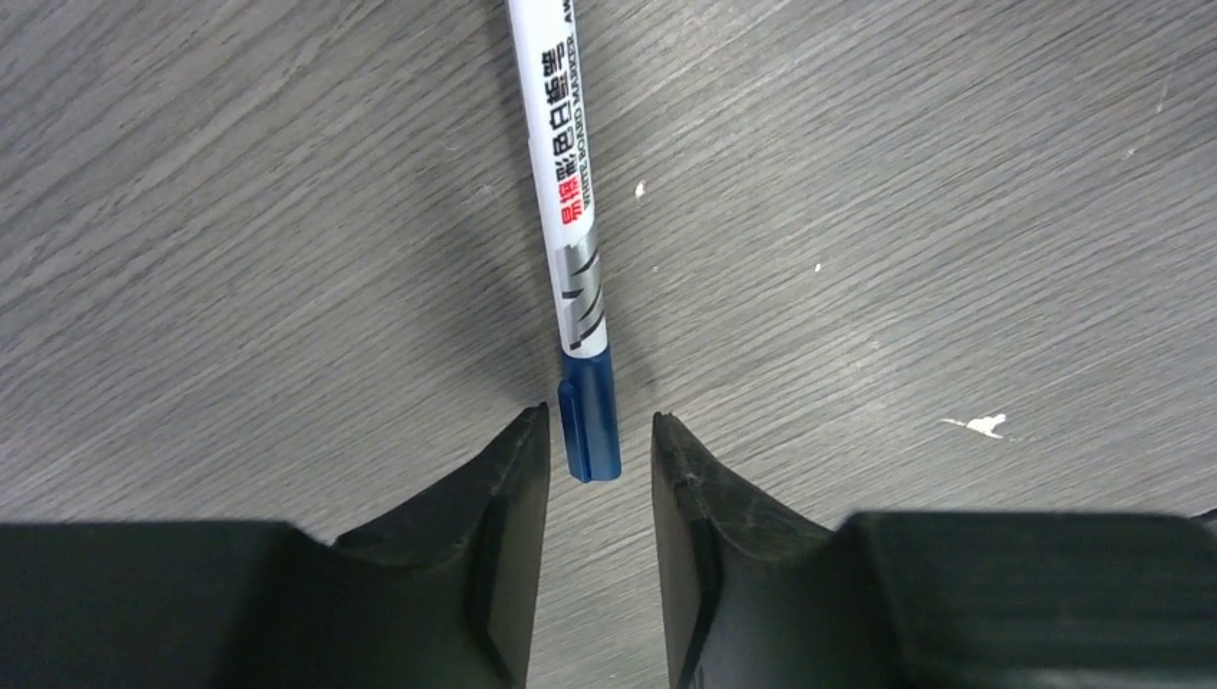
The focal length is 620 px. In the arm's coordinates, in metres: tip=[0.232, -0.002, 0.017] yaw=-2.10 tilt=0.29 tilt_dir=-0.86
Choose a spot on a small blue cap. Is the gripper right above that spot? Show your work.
Small blue cap: at (584, 388)
Spot straight below the gripper: (597, 422)
Offset right in the picture ≈ -0.003 m
Offset up in the picture ≈ 0.012 m
Picture right, in the arm's axes = (cos(yaw), sin(yaw)) = (cos(-2.10), sin(-2.10)) = (-0.505, -0.863)
Picture up, in the arm's axes = (-sin(yaw), cos(yaw)) = (0.863, -0.505)
Move = offset right · picture right + offset up · picture up = -0.003 · (-0.505, -0.863) + 0.012 · (0.863, -0.505) = (0.012, -0.003) m
New position = tip + move = (0.232, -0.002) + (0.012, -0.003) = (0.244, -0.005) m
Length of the move = √(0.012² + (-0.003)²) = 0.012 m
Lined up (within 0.02 m)? 0.012 < 0.02, so yes
